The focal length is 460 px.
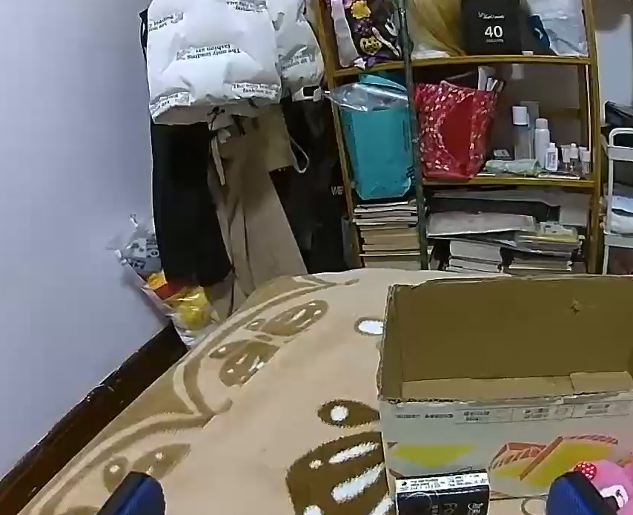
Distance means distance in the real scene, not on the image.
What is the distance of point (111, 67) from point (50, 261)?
0.600 m

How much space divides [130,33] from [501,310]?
1397mm

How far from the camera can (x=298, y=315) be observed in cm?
62.2

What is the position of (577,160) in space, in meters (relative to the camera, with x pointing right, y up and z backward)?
(0.679, 0.287, -1.061)

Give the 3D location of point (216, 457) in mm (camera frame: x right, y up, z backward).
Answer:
(-93, -176, -377)

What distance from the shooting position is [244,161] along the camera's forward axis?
1.203 meters

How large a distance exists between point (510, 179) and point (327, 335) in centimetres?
79.6

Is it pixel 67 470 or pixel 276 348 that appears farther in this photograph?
pixel 276 348

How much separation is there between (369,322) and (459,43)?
88.3 centimetres

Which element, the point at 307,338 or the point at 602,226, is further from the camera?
the point at 602,226

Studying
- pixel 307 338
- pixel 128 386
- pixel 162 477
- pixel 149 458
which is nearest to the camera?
pixel 162 477

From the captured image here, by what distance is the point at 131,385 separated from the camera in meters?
1.283

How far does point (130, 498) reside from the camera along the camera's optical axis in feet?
0.274

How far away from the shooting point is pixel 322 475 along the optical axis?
338 mm

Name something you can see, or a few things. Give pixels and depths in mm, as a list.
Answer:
- small black box (442,499): 260 mm
- empty open cardboard box (548,413): 238 mm
- cluttered shelf (467,157): 1118 mm

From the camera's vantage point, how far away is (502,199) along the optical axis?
46.24 inches

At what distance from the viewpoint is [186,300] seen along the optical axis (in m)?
1.262

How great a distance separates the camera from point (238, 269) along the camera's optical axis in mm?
1299
